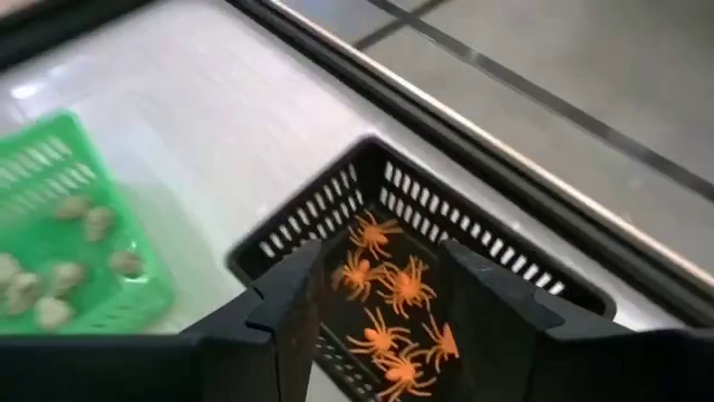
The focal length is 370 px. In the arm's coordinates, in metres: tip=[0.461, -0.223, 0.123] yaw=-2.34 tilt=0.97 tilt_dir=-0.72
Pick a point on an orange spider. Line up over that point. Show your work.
Orange spider: pixel (370, 239)
Going straight down, the gripper lands at: (388, 349)
Error right in the picture ≈ -0.009 m
Error up in the picture ≈ 0.068 m
Picture right, in the arm's axes = (cos(yaw), sin(yaw)) = (cos(-2.34), sin(-2.34)) = (-0.696, -0.718)
Picture up, in the arm's axes = (-sin(yaw), cos(yaw)) = (0.718, -0.696)
Move = error right × picture right + error up × picture up = -0.009 × (-0.696, -0.718) + 0.068 × (0.718, -0.696) = (0.055, -0.041) m
New position = tip + move = (0.461, -0.223) + (0.055, -0.041) = (0.516, -0.264) m
Length of the move = √(0.055² + (-0.041)²) = 0.069 m
Lined up before moving (within 0.02 m)? 0.069 ≥ 0.02, so no
